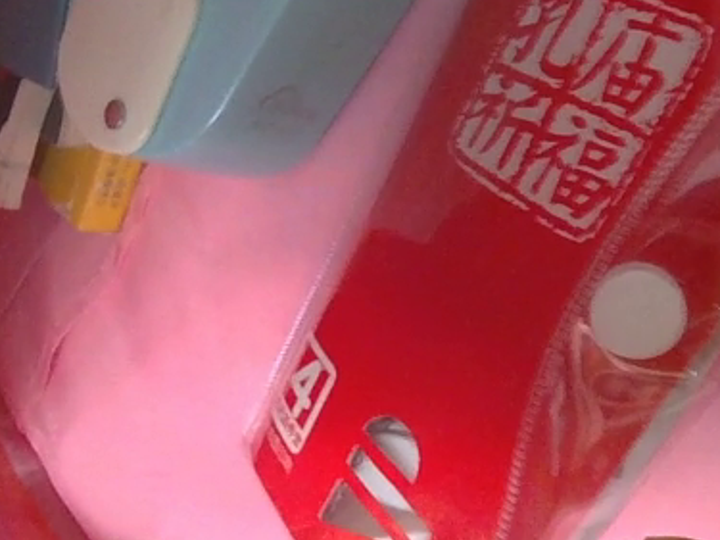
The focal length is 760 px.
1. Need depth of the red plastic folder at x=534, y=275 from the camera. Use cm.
~12.3 cm.
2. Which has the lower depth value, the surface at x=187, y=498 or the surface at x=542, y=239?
The surface at x=542, y=239.
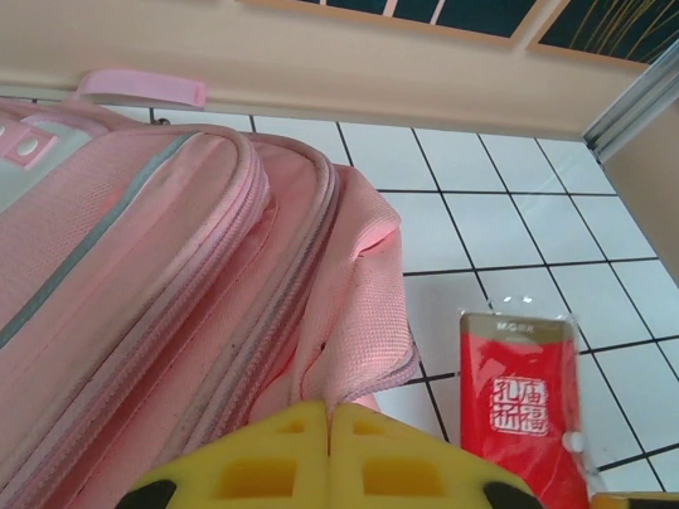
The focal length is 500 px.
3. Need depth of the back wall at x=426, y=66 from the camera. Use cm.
~57.3 cm.
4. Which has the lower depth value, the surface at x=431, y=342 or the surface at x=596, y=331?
The surface at x=431, y=342.
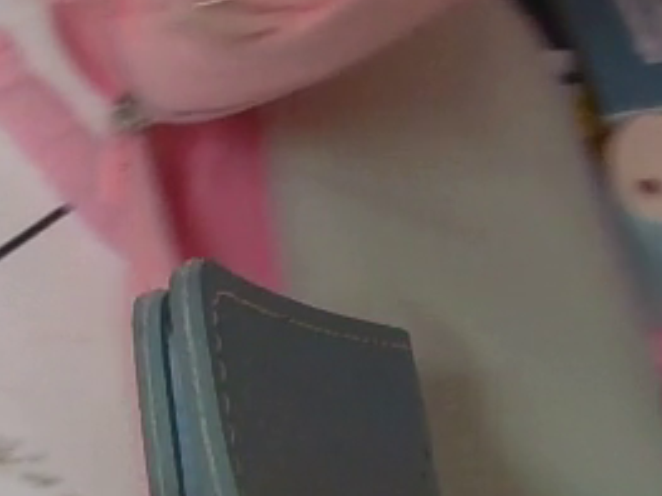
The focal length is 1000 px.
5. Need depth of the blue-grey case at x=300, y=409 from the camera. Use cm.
~12.0 cm.
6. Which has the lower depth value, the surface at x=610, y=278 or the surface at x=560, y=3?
The surface at x=610, y=278.
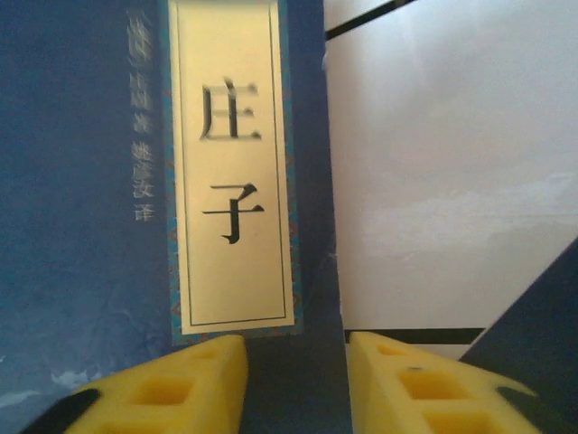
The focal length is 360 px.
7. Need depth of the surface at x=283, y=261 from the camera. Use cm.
~10.8 cm.
